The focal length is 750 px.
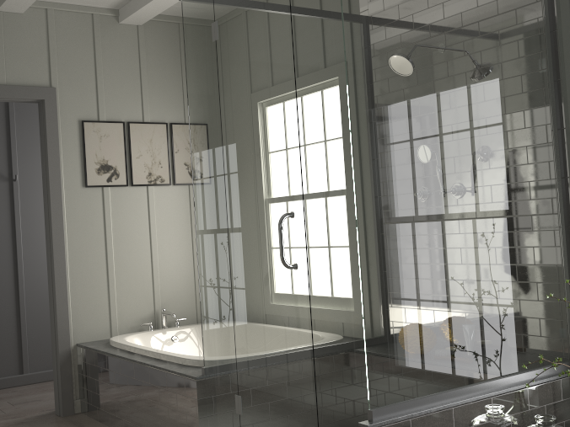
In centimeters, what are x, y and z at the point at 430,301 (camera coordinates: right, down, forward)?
(55, 33, 285)

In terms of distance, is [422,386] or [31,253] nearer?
[422,386]

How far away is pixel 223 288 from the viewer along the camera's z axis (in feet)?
11.3

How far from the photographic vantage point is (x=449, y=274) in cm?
292

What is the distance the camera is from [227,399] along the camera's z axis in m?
3.47

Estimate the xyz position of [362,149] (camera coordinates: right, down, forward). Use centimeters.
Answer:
(28, -23, 269)

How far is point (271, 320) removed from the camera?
313cm

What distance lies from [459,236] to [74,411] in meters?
3.12

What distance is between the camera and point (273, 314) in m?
3.12

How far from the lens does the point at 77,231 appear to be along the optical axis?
16.4 feet

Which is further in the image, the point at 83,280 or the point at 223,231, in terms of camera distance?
the point at 83,280

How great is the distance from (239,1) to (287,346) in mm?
1493

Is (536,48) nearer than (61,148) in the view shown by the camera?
Yes

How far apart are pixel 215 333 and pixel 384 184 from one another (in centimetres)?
125

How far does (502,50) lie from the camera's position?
3.18 meters

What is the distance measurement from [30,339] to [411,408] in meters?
4.21

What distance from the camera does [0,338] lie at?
594 cm

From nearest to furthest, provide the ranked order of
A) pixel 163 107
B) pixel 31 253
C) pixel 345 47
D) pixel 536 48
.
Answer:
pixel 345 47
pixel 536 48
pixel 163 107
pixel 31 253

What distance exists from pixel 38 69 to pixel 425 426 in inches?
139

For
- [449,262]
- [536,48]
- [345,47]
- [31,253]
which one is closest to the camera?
[345,47]

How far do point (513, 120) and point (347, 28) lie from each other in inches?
36.8

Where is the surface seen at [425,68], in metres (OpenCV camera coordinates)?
(0.54, -0.56, 2.90)

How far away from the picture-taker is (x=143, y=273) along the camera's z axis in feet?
17.3
